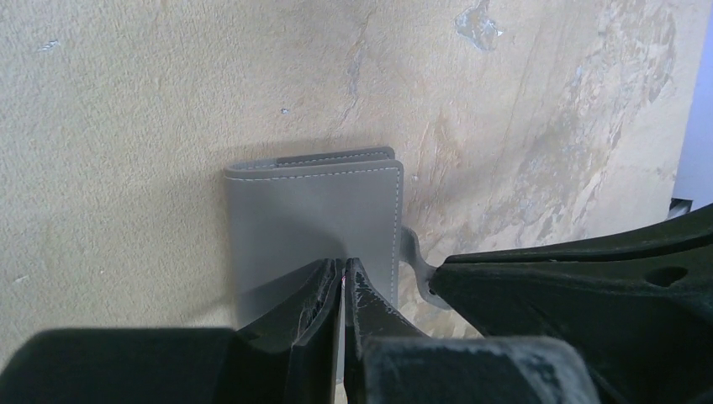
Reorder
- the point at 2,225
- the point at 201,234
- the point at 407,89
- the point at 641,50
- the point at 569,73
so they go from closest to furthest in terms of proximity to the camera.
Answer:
the point at 2,225 → the point at 201,234 → the point at 407,89 → the point at 569,73 → the point at 641,50

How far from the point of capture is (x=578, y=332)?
0.118m

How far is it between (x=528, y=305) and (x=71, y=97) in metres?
0.161

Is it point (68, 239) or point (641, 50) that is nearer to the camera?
point (68, 239)

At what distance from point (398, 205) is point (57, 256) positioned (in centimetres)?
12.6

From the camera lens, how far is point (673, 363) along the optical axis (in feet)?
0.336

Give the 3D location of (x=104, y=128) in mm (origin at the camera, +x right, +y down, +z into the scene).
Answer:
(-81, -24, 112)

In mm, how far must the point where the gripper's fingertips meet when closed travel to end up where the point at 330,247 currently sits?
11

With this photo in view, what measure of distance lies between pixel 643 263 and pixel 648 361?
29 millimetres

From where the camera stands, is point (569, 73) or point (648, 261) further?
point (569, 73)

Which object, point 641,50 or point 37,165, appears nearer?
point 37,165

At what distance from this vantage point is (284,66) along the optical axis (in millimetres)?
139

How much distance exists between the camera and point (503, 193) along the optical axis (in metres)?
0.240

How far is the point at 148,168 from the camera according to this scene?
12.1 centimetres

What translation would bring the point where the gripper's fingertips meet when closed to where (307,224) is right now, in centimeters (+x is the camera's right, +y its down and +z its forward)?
(-1.4, -1.7, -0.1)

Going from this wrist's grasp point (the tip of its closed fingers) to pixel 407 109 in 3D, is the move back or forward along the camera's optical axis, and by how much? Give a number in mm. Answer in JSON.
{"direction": "forward", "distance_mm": 29}

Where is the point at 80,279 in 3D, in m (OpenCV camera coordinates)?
(-0.093, 0.024, 0.118)

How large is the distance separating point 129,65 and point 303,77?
0.060 m

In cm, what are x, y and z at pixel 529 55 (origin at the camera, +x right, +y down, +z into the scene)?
(10.2, -9.2, 21.9)

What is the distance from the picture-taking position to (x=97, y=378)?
0.098ft

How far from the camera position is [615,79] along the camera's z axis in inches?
11.32

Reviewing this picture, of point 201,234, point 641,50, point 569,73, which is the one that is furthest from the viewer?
point 641,50

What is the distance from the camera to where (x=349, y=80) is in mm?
156

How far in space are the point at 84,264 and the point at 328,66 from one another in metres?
0.114

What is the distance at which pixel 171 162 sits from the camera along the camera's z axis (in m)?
0.125

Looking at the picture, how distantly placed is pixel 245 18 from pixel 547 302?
0.143 meters

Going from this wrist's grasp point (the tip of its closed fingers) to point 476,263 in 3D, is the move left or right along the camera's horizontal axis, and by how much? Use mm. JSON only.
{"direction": "right", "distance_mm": 53}
